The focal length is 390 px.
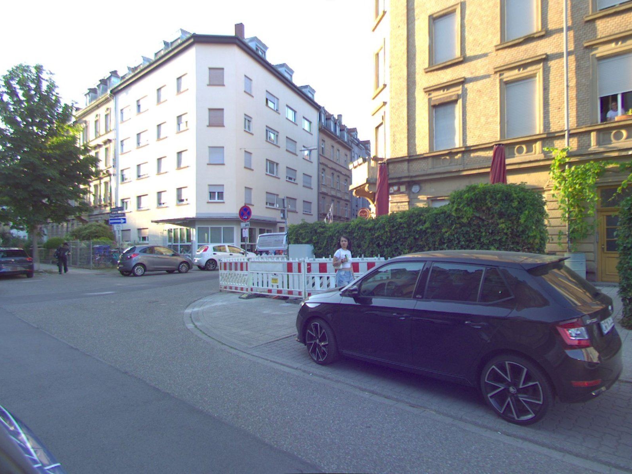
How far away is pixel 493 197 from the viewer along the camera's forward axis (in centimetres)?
776

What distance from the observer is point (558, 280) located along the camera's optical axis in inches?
132

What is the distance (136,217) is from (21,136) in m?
17.3

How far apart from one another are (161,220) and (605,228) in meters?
30.4

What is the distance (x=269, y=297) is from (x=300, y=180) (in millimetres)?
28847

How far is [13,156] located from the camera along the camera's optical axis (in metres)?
19.4

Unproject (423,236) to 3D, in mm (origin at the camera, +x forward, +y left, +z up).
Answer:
(8895, -2453, 5)

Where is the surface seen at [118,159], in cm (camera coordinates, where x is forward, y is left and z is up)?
(3940, 1924, 734)

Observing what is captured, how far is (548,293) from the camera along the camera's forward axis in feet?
10.8

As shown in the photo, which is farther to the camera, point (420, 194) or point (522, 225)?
point (420, 194)

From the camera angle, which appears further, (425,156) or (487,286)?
(425,156)

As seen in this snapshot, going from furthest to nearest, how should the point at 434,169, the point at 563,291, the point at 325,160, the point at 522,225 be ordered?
1. the point at 325,160
2. the point at 434,169
3. the point at 522,225
4. the point at 563,291

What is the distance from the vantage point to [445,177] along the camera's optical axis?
626 inches

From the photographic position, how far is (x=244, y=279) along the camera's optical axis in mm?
11452

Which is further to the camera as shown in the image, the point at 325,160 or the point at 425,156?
the point at 325,160

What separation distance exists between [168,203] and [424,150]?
903 inches

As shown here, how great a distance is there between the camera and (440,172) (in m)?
15.9

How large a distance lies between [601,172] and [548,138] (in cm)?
206

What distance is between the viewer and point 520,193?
24.8ft

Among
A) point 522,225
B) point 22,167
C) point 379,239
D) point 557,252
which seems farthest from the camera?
point 22,167

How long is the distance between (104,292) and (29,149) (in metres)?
12.0

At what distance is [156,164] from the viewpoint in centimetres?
3401

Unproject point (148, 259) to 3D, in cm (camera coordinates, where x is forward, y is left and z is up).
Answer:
(1958, 812, -107)
